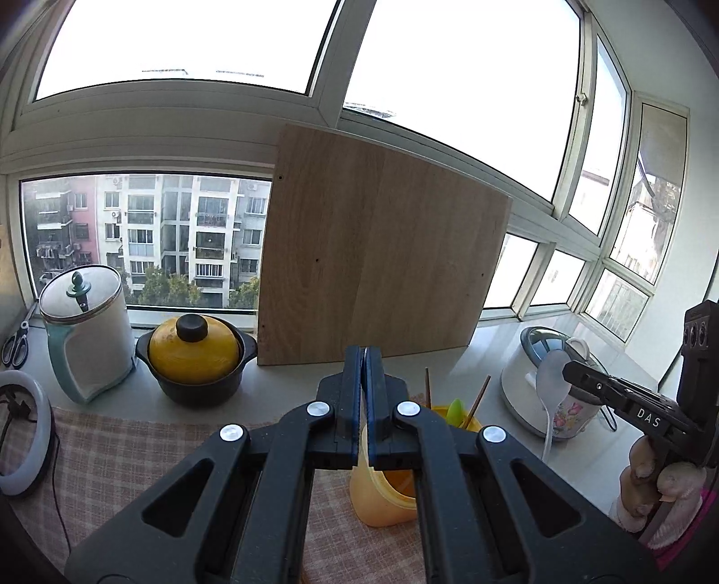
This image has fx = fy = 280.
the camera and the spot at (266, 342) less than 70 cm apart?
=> Yes.
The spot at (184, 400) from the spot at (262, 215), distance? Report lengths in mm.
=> About 354 mm apart.
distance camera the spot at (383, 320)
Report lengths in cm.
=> Estimated at 55.1 cm.
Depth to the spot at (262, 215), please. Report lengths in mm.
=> The depth is 491 mm.
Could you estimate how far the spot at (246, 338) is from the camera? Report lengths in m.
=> Depth: 0.413 m.
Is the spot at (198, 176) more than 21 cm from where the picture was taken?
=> Yes.
